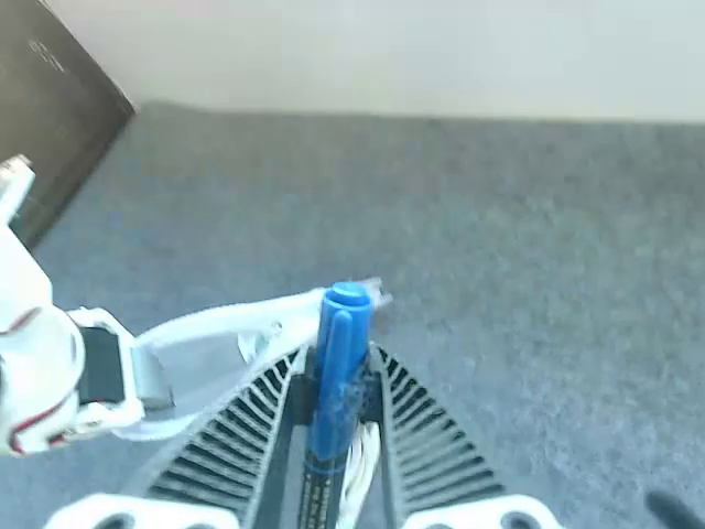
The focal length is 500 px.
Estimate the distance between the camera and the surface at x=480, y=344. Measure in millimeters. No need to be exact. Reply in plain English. From the lens, the surface at x=480, y=344 is about 394 mm away.
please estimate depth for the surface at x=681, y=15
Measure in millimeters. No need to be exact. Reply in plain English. From where the picture was taken, the surface at x=681, y=15 is about 369 mm away.
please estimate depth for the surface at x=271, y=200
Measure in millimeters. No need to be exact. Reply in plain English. The camera is separated from the surface at x=271, y=200 by 554 mm.
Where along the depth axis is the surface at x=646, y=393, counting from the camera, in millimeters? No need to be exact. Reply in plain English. Along the camera's viewing axis, the surface at x=646, y=393 is 341 mm out.
